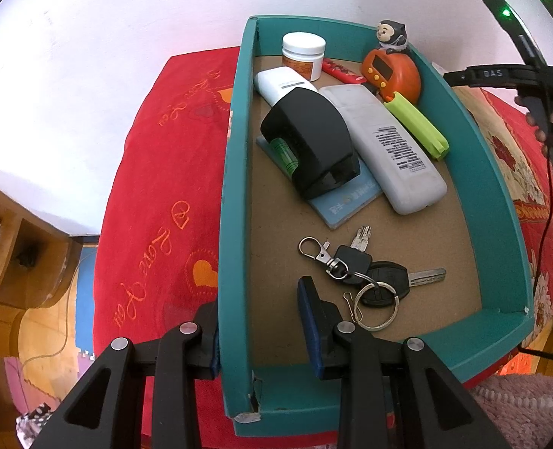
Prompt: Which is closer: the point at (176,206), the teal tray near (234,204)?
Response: teal tray near (234,204)

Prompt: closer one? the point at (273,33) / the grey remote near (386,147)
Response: grey remote near (386,147)

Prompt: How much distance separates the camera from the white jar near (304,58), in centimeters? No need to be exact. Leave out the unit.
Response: 18

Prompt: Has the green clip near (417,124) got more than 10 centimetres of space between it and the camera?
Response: Yes

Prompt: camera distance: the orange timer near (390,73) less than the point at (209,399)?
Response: No

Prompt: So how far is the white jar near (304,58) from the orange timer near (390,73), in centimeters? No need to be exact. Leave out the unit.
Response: 9

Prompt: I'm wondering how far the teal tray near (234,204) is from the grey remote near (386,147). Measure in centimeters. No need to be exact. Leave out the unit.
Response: 12

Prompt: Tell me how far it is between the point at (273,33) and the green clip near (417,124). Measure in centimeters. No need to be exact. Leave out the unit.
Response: 18

